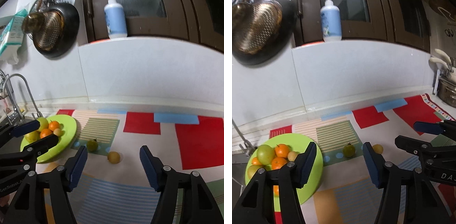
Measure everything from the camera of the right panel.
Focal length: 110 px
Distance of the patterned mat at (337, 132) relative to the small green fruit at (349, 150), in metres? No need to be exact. 0.08m
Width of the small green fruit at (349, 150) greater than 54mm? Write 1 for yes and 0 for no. 0
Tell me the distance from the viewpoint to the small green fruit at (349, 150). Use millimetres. 218mm
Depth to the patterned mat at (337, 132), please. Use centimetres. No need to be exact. 29cm
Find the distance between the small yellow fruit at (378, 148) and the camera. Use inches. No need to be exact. 8in
